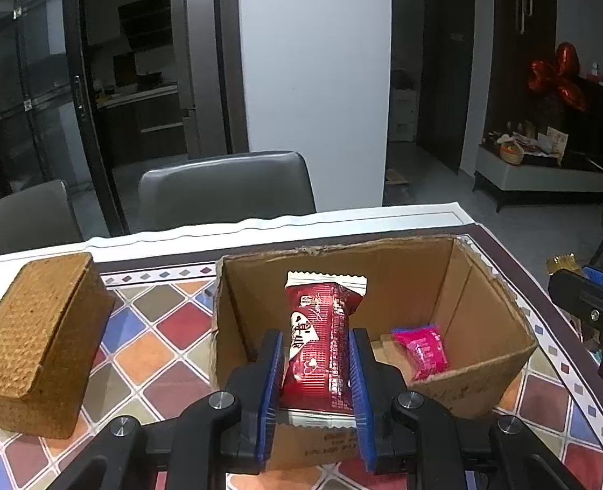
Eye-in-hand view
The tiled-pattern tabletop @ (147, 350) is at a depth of 0.39m.
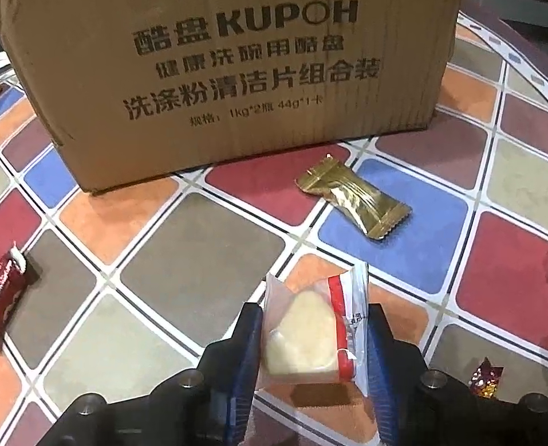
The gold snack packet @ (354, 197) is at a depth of 0.18m.
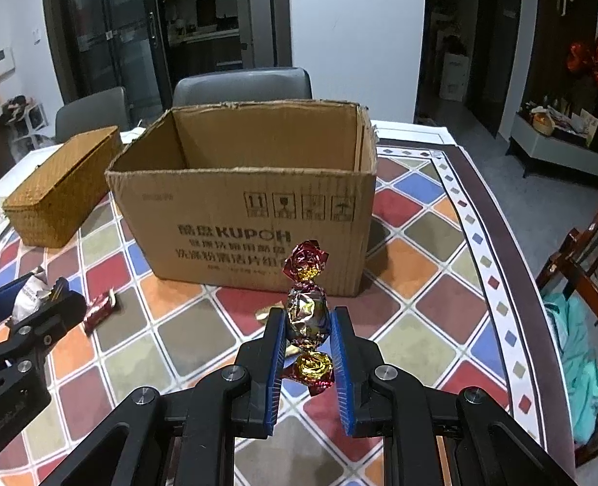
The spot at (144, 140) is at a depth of 0.28m.
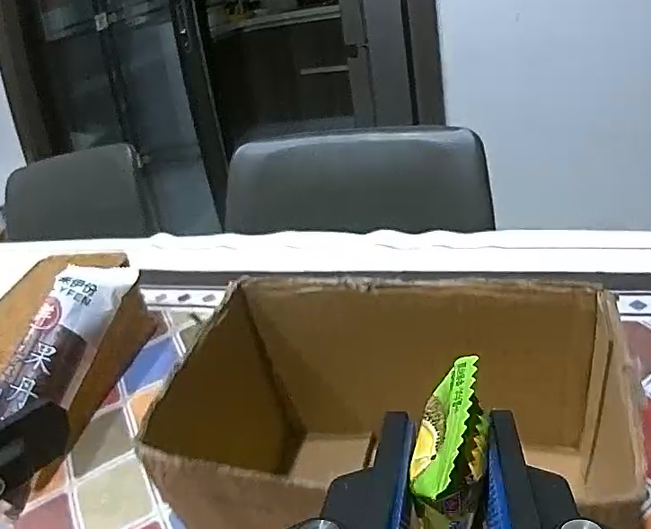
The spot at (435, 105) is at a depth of 1.36m.
